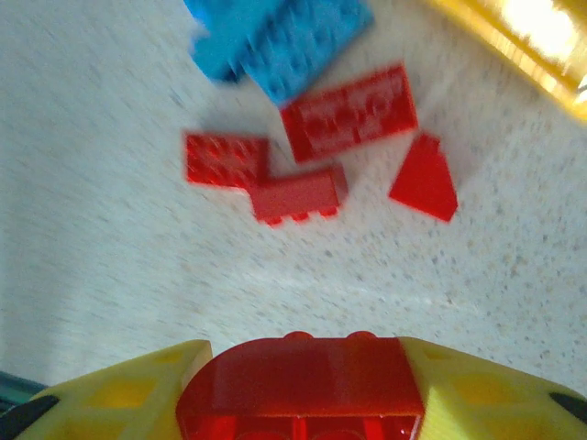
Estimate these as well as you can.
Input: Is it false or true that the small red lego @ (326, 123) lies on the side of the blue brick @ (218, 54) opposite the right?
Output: false
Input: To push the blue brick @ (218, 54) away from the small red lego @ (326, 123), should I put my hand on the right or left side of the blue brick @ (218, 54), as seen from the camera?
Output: right
